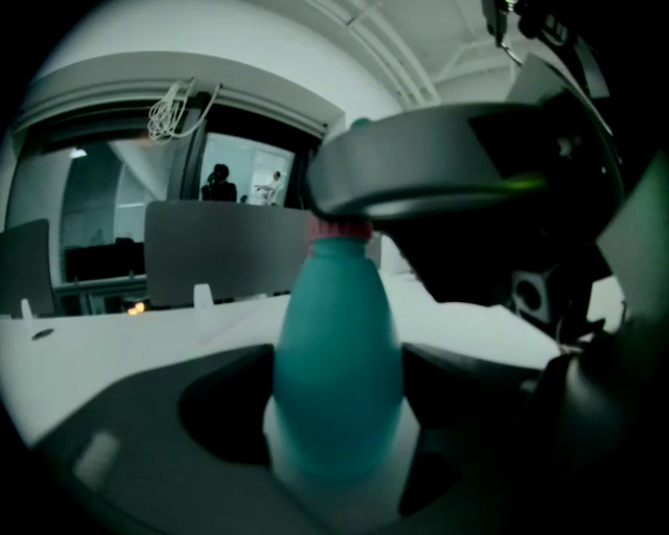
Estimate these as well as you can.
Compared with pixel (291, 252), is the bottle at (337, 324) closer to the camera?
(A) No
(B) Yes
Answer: B
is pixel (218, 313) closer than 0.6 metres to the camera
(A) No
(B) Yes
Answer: B
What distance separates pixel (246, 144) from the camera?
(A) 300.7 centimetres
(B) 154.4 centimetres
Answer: A
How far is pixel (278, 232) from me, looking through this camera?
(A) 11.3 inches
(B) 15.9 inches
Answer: B
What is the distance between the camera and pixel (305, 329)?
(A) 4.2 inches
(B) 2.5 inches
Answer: B
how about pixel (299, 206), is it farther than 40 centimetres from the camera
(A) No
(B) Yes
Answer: B
